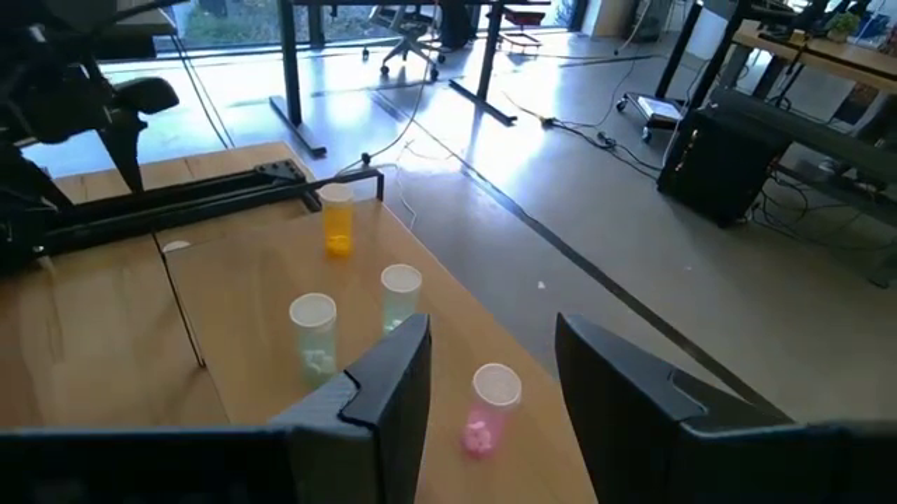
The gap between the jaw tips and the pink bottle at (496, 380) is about 5.7 in.
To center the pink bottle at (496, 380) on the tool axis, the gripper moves 0.4 in to the right and 3.7 in down.
